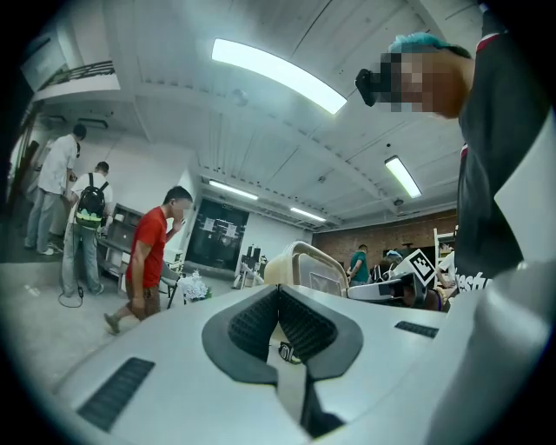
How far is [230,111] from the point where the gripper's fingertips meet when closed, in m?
2.053

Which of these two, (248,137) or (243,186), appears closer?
(248,137)

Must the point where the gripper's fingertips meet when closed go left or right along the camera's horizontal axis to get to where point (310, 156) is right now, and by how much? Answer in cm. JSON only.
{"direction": "right", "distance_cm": 59.5}

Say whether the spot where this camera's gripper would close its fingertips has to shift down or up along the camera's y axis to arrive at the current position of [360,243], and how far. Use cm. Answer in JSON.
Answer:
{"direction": "down", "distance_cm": 73.8}

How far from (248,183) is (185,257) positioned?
11.679 ft

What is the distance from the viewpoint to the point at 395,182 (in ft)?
7.265

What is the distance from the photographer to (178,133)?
1.941 metres

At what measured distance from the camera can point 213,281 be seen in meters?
3.871

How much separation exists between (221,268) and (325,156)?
191.79 inches

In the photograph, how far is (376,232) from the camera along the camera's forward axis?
3646mm

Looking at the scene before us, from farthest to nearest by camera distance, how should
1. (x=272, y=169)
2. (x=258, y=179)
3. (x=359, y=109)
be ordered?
(x=258, y=179) > (x=272, y=169) > (x=359, y=109)

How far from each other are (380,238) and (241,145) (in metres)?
4.525

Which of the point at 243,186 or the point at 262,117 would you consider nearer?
the point at 262,117

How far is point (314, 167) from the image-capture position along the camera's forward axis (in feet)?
8.223

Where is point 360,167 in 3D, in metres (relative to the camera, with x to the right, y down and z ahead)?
(1.578, -1.032, 2.180)

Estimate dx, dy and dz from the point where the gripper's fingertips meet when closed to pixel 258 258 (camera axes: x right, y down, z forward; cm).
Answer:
(-47.4, 85.4, 296.6)

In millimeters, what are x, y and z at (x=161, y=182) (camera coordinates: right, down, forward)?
(-2217, -741, 1960)

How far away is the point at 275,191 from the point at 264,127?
7.537 feet

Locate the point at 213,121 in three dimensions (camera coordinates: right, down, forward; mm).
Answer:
(-1058, -1640, 1723)

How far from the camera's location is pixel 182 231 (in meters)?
3.119

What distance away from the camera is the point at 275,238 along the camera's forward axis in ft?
17.410

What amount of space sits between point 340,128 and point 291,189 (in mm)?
2096

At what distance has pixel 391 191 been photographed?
2.556 m

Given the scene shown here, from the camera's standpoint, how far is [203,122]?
1.733 metres

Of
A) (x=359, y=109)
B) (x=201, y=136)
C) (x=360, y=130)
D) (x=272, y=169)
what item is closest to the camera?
(x=359, y=109)

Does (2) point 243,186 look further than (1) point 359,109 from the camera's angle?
Yes

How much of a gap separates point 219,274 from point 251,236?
1.897 meters
